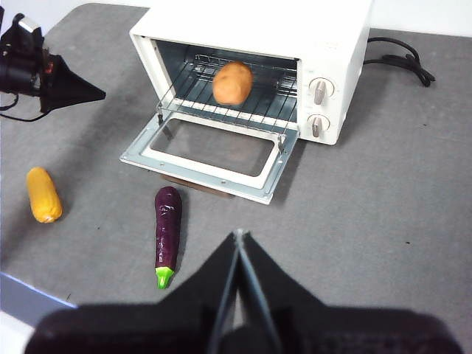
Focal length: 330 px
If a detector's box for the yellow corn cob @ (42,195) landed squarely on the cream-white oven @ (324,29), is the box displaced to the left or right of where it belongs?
right
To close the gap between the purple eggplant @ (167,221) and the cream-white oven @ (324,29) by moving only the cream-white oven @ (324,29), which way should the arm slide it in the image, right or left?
left
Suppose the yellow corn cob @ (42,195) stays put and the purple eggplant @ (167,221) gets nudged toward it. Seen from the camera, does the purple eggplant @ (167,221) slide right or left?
left
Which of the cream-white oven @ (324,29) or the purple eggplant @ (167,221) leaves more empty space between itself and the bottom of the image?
the cream-white oven
